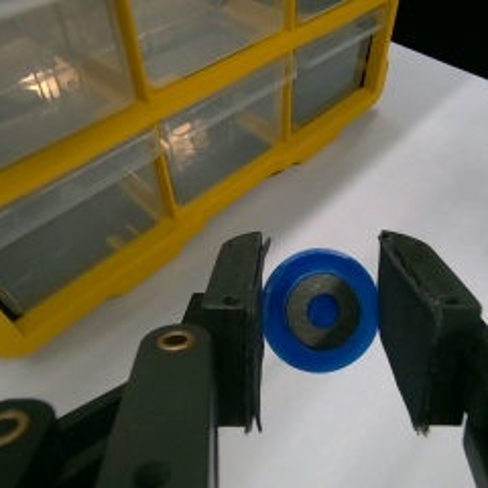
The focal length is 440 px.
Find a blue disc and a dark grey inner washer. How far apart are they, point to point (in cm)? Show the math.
Blue disc: pixel (320, 301), depth: about 9.6 cm
Dark grey inner washer: pixel (322, 338), depth: about 9.7 cm
Gap in the image plane: about 0.8 cm
Depth gap = 9.7 - 9.6 = 0.1 cm
Distance = sqrt(gap in the image plane^2 + depth gap^2) = sqrt(0.8^2 + 0.1^2) = 0.8 cm
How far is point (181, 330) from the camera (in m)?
0.072
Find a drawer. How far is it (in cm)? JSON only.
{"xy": [35, 245], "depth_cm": 24.3}
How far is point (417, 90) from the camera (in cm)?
47.4
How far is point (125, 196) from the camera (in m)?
0.272
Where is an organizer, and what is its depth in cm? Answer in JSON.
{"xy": [66, 125], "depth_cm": 21.7}
